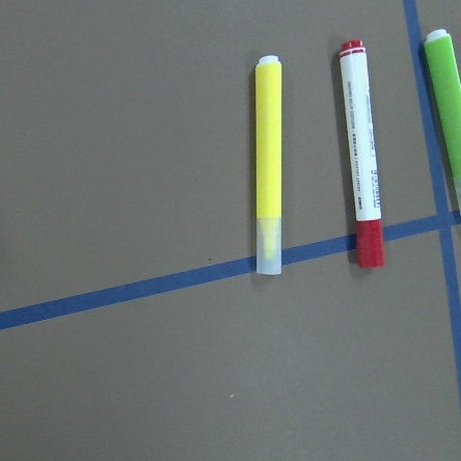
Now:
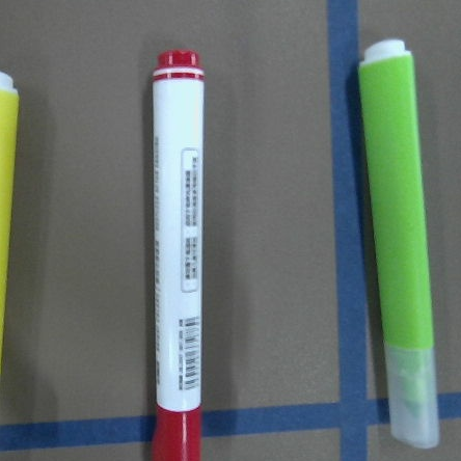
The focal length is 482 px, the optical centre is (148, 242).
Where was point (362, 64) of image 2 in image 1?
[426, 42]
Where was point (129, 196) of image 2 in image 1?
[328, 117]
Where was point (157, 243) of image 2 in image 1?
[353, 135]
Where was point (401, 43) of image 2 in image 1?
[444, 30]
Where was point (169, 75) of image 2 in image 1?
[351, 52]
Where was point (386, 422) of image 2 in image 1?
[459, 222]
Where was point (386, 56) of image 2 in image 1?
[438, 37]
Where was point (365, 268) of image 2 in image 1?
[438, 143]
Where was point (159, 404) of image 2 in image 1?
[361, 220]
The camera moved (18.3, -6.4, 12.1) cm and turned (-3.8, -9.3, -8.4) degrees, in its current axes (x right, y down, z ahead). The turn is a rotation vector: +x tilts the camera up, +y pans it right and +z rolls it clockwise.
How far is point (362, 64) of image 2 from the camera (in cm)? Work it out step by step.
Same point in image 1: (426, 42)
Lens distortion: small
Corrected for the turn = (426, 42) rotated by (3.8, 9.3, 8.4) degrees = (588, 32)
Parallax in x = 588 - 362 = 226 px
Pixels from centre = 588 - 148 = 440 px
Depth = (focal length × move right - pixels from centre × move ahead) / parallax = (482 × 18.3 - 440 × 12.1) / 226 = (8820.6 - 5324) / 226 = 3496.6 / 226 = 15.5 cm
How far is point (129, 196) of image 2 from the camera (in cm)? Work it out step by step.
Same point in image 1: (328, 117)
Lens distortion: small
Corrected for the turn = (328, 117) rotated by (3.8, 9.3, 8.4) degrees = (449, 107)
Parallax in x = 449 - 129 = 320 px
Pixels from centre = 449 - 148 = 301 px
Depth = (focal length × move right - pixels from centre × move ahead) / parallax = (482 × 18.3 - 301 × 12.1) / 320 = (8820.6 - 3642.1) / 320 = 5178.5 / 320 = 16.2 cm
